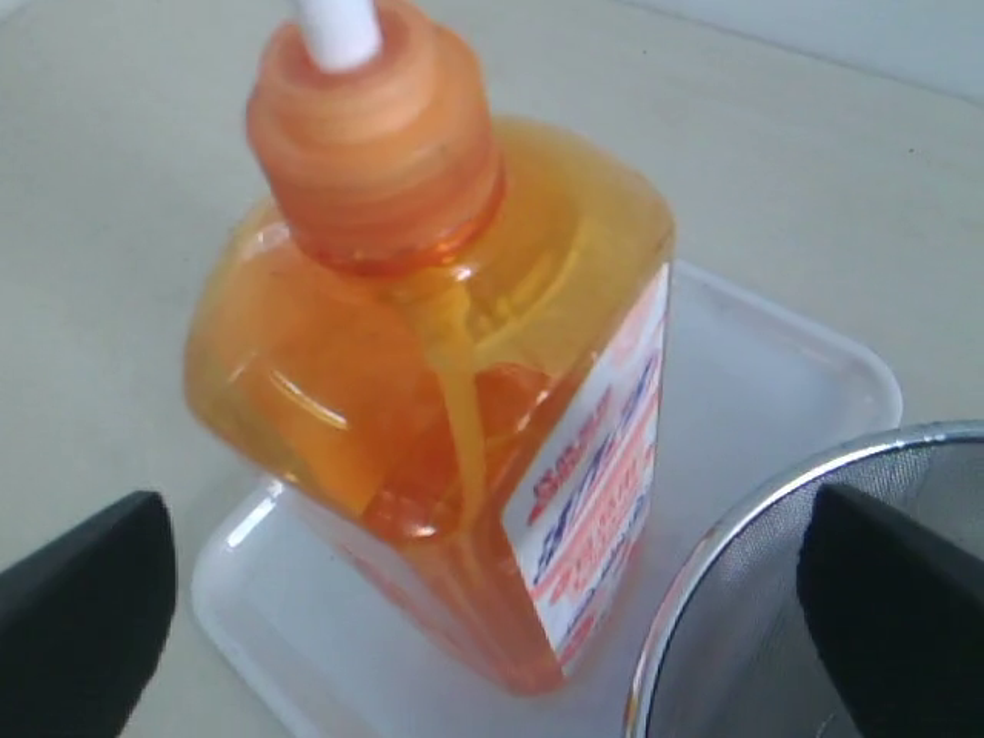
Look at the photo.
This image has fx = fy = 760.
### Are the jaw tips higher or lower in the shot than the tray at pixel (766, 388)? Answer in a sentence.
In the shot, the jaw tips appear lower than the tray at pixel (766, 388).

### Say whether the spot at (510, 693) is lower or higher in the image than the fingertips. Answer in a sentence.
In the image, the spot at (510, 693) appears lower than the fingertips.

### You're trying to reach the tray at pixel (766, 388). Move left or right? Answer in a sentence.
To bring the tool in line with the tray at pixel (766, 388), nudge it right.

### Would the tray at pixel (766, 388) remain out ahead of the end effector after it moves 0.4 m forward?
no

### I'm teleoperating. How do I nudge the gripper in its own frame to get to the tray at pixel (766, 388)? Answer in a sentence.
In the end effector's own frame, reaching the tray at pixel (766, 388) takes a move of 0.120 m right, 0.061 m down and 0.193 m forward.

